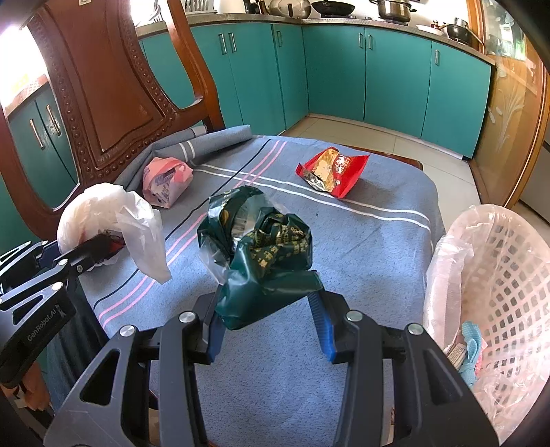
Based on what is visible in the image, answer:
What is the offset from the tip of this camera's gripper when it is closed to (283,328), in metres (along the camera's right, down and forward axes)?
(0.007, 0.045, 0.019)

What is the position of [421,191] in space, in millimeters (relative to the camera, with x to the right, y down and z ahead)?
(185, -39, 211)

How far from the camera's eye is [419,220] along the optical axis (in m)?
0.181

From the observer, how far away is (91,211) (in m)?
0.109

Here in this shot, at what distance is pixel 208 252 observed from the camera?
10.5cm

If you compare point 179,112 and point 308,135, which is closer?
point 179,112

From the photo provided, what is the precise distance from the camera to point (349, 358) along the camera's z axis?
0.200 feet

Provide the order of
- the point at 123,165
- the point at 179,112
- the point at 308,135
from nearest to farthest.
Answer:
the point at 123,165, the point at 179,112, the point at 308,135

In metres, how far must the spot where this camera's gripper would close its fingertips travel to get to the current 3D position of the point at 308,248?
0.041

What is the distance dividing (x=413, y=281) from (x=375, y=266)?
0.124 feet

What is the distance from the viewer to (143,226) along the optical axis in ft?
0.414

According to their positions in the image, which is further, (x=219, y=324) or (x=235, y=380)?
(x=235, y=380)

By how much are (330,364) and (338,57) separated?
4.944 ft

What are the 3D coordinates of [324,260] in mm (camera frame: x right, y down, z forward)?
(47, 34, 183)

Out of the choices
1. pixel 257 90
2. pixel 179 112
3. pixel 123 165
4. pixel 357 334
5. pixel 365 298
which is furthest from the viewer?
pixel 257 90

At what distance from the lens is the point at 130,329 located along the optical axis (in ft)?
0.201

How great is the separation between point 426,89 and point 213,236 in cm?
145.2

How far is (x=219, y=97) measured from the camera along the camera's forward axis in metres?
0.743

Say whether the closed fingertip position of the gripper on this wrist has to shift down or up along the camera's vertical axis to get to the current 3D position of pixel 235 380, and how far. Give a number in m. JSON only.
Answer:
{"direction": "down", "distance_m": 0.078}

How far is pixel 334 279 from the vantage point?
0.169 meters

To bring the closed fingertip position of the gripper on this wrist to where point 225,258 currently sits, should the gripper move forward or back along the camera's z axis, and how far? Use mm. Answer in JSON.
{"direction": "back", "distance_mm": 25}

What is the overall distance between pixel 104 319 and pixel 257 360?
0.168 m

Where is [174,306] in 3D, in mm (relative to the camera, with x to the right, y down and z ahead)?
(-92, 78, 172)

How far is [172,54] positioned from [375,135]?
124.5 centimetres

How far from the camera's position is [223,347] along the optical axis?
14.2 centimetres

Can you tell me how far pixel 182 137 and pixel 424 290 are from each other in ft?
1.262
